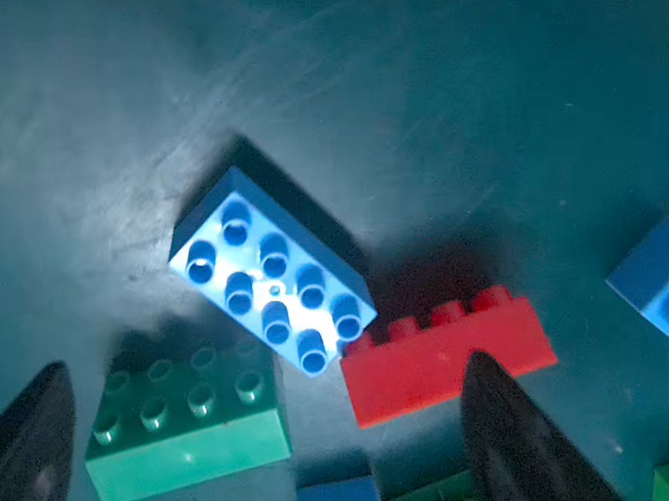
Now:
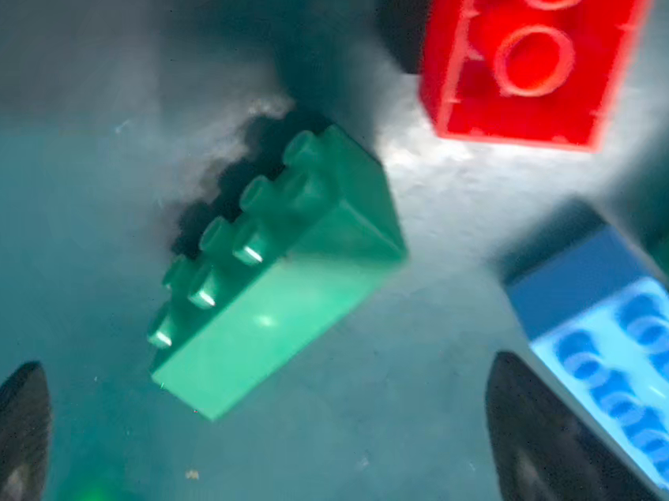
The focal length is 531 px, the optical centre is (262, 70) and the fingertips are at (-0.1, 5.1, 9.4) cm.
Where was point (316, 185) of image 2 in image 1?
[262, 387]
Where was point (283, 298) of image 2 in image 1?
[206, 448]
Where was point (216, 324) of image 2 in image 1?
[154, 446]
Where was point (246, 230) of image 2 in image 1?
[200, 390]
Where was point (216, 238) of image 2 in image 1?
[167, 377]
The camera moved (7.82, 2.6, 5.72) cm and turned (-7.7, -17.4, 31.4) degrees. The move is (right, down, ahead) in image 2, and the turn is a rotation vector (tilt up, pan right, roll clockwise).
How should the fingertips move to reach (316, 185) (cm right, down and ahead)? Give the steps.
Match in image 1: (262, 387)
Lens distortion: small, but non-square pixels can throw off triangulation
Depth by eye ~ 10.9 cm
Right of the camera ~ 1.1 cm
Down from the camera ~ 2.2 cm
From the fingertips = (right, down, depth) - fingertips = (1.1, 2.2, 10.9) - (-0.1, 5.1, 9.4) = (1.2, -2.9, 1.5) cm
Between the fingers? no
